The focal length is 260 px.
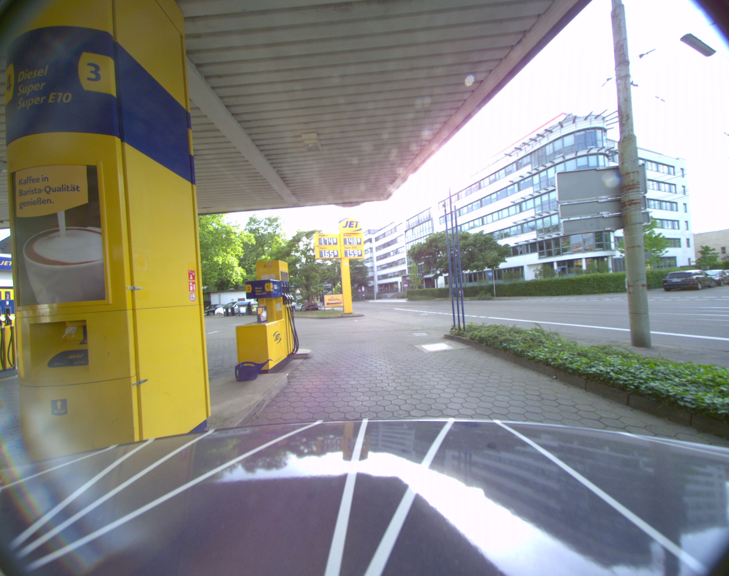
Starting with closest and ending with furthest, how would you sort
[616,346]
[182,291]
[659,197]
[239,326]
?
[182,291] < [616,346] < [239,326] < [659,197]

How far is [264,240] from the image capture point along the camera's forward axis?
60.2 meters

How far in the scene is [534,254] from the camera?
35.9m

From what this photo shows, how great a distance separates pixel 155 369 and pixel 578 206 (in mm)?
8588

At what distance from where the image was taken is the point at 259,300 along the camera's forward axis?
5.03 m

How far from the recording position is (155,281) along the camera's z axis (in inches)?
89.0

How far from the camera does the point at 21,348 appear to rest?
173 centimetres

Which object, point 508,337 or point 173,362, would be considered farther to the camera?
point 508,337

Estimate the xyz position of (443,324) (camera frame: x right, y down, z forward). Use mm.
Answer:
(4147, 1790, 13659)

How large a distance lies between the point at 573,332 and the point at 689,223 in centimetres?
6367

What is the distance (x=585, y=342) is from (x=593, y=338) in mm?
1158

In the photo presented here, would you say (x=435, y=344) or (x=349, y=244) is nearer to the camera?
(x=435, y=344)

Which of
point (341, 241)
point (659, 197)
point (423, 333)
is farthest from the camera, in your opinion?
point (659, 197)

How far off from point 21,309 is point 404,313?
2023 centimetres

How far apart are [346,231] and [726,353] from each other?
62.4 ft

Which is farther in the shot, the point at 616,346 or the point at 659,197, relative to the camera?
the point at 659,197

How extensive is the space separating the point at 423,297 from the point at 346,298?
22441mm

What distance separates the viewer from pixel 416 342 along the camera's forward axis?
28.9 ft

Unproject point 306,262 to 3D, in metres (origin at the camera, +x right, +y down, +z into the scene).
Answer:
(-6.58, -3.16, 28.42)

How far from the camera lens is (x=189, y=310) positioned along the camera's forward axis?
8.74 feet

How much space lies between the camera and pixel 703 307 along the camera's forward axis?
486 inches

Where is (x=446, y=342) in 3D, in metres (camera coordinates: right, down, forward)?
(2.58, 1.66, 8.22)

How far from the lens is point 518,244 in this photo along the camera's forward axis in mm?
37999
